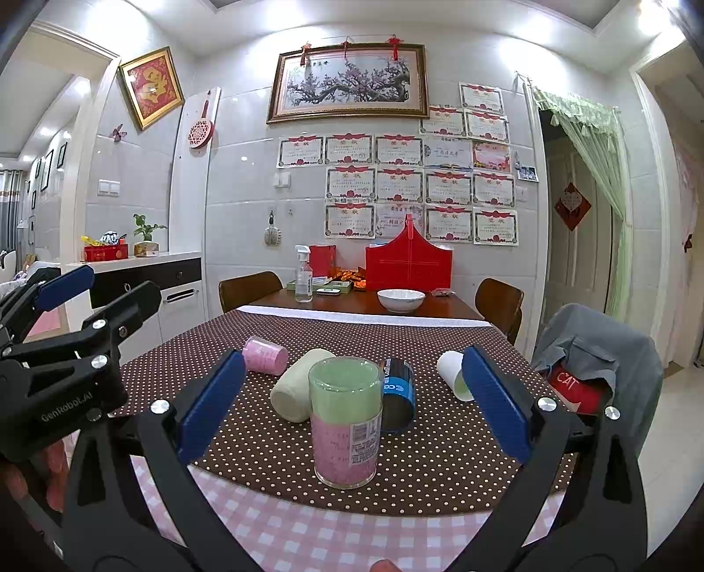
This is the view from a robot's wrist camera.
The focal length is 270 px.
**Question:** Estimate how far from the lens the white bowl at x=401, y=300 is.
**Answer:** 87.7 centimetres

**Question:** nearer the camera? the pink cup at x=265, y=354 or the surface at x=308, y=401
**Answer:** the surface at x=308, y=401

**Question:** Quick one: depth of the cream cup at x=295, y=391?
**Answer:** 31.3 centimetres

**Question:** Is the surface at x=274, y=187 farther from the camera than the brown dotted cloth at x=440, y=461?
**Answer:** yes

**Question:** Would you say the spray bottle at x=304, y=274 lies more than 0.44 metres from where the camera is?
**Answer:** yes

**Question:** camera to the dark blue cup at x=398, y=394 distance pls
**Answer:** 30.8 centimetres

